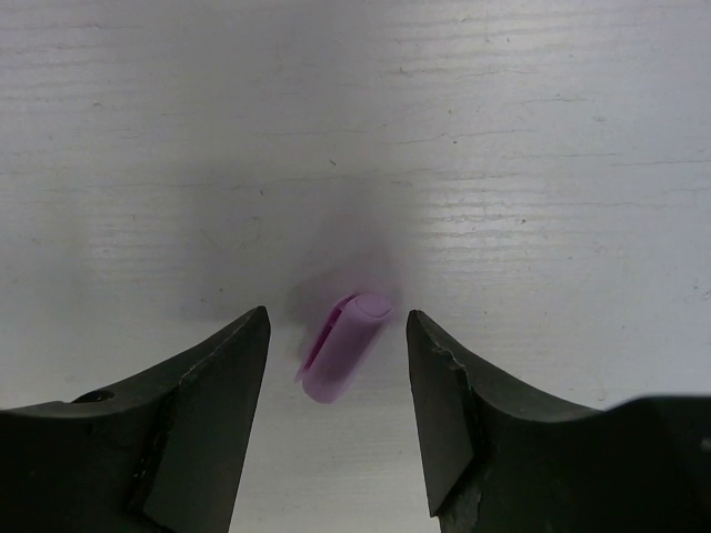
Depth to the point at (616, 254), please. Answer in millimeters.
roughly 154 mm
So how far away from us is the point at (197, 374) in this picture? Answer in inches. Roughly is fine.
roughly 4 in
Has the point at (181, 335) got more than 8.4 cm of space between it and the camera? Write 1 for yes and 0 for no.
1
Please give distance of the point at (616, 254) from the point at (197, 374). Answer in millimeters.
roughly 143 mm
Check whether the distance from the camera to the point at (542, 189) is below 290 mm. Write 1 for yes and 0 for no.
1
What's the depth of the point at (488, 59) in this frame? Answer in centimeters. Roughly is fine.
roughly 13 cm
